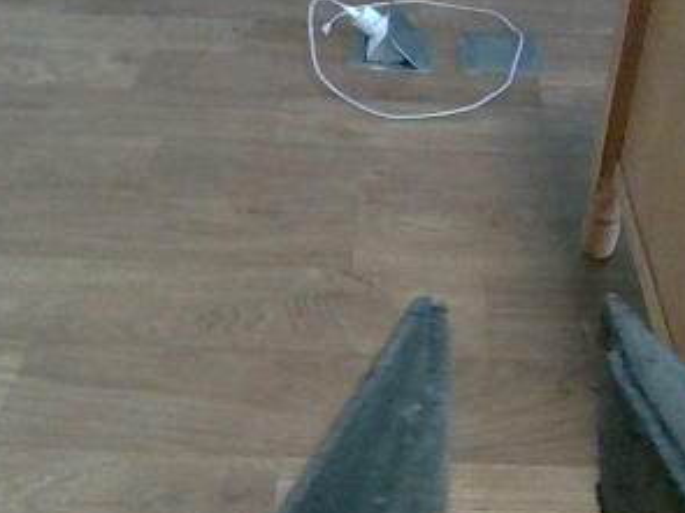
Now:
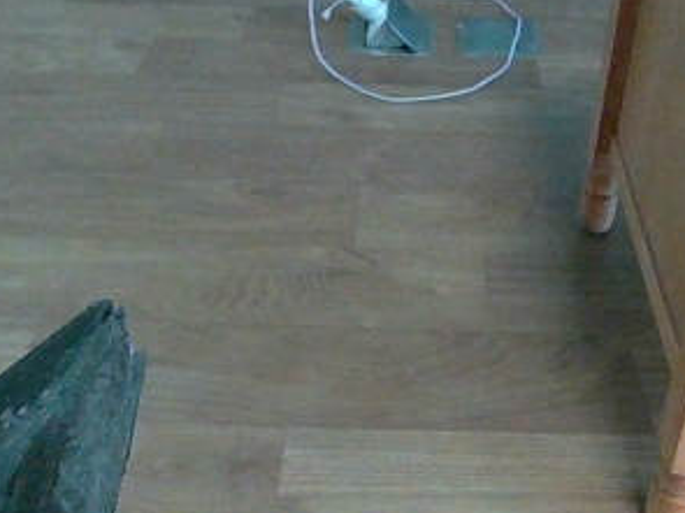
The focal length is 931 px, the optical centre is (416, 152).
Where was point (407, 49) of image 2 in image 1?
[408, 65]
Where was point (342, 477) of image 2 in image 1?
hidden
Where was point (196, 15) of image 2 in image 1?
[194, 27]
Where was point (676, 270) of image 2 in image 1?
[682, 305]
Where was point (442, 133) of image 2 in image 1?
[442, 152]
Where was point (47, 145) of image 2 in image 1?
[41, 160]
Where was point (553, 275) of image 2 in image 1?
[554, 300]
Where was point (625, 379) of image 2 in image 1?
hidden
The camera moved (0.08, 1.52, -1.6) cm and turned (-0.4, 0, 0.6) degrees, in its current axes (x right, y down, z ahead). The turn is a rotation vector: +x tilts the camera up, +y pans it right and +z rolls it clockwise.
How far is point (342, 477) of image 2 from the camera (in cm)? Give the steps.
Match in image 1: hidden, so can't triangulate
Depth by eye ~ 71.8 cm
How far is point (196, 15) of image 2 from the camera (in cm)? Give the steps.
Match in image 1: (194, 27)
Lens distortion: small
Without the rotation = (194, 27) rotated by (0.4, 0, -0.6) degrees = (192, 23)
Shift in y = 23 - 15 = 8 px, too small to triangulate
Depth by eye ~ 139.1 cm
